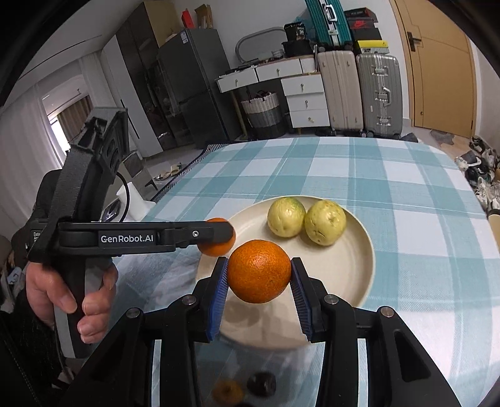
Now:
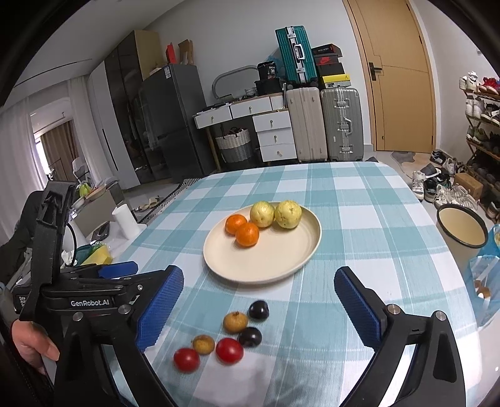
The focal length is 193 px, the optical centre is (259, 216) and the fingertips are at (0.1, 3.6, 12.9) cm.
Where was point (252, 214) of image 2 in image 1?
[271, 219]
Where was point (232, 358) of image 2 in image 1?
out of view
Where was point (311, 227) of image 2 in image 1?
[357, 246]
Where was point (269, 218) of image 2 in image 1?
[295, 226]
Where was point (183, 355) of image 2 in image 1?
out of view
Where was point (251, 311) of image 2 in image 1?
[252, 385]
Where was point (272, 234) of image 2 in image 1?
[298, 250]
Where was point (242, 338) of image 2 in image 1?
out of view
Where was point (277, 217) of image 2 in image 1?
[307, 226]
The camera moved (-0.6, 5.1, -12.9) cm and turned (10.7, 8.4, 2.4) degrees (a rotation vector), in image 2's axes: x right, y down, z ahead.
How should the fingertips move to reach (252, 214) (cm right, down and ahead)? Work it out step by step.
Match in image 1: (271, 219)
Lens distortion: small
With the camera's turn undone = (271, 219) rotated by (-10.7, -8.4, -2.4) degrees = (243, 256)
Parallax in y = 256 - 214 = 42 px
Pixels from centre = 256 - 216 = 40 px
Depth = (focal length * move down - pixels from centre * move ahead) / parallax = (193 * 5.1 - 40 * (-12.9)) / 42 = (984.3 - (-516)) / 42 = 1500.3 / 42 = 35.7 cm
Right of the camera = (x - centre x) * depth / focal length = (252 - 259) * 35.7 / 193 = -1.3 cm
Down from the camera = (y - centre y) * depth / focal length = (214 - 216) * 35.7 / 193 = -0.4 cm
From the fingertips = (right, down, depth) - fingertips = (-1.3, -0.4, 35.7) - (0.1, 3.6, 12.9) = (-1.4, -4.0, 22.8) cm
Would closing now pinch that exact spot? no
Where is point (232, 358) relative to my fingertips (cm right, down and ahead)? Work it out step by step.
Match in image 1: out of view, so can't triangulate
Depth by eye: about 16.4 cm
Right of the camera: about -2.8 cm
Down from the camera: about 15.2 cm
From the fingertips = (right, down, depth) - fingertips = (-2.8, 15.2, 16.4) - (0.1, 3.6, 12.9) = (-2.9, 11.6, 3.5) cm
Would closing now pinch that exact spot? no
